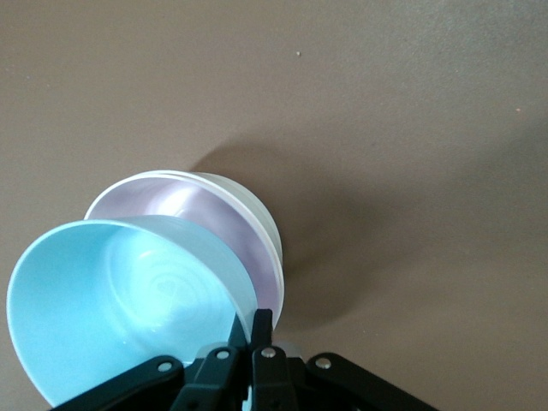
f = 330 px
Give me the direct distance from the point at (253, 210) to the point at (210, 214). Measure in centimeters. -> Around 3.1 cm, point to point.
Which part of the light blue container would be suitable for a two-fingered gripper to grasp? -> Its thin rim.
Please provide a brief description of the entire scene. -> A light blue, round, open container is in front of one or more pale containers, the nearest of which has a lavender-tinted interior. They are seen against a plain brownish-gray surface, with a shadow falling to their right. Black mechanical parts with metal fasteners, apparently belonging to a gripper, are visible at the bottom of the image.
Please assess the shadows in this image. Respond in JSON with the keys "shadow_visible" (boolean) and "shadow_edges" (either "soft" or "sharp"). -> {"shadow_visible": true, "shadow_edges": "soft"}
